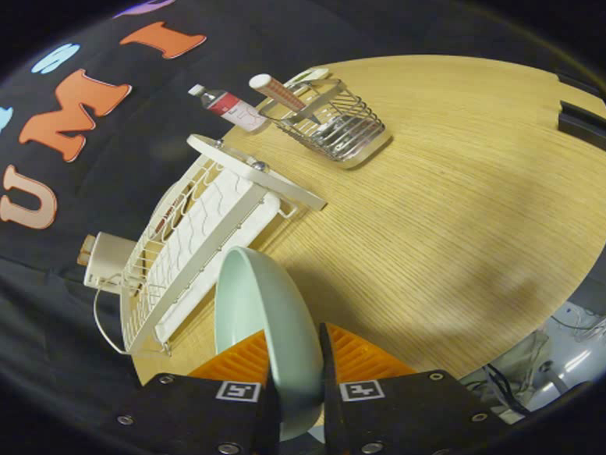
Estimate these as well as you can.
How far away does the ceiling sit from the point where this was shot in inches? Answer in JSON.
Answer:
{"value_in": null}
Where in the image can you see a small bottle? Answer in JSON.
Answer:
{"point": [228, 104]}
